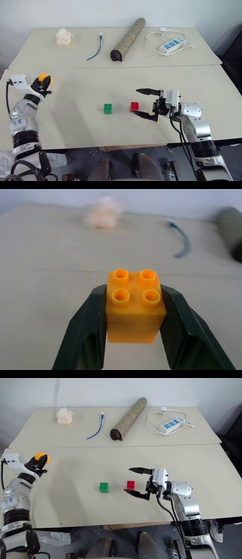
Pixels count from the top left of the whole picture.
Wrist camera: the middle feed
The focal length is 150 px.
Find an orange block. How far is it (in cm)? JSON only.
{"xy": [133, 306], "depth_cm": 7.7}
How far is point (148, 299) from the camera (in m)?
0.082
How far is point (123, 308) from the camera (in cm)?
7.6
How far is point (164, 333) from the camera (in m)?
0.078
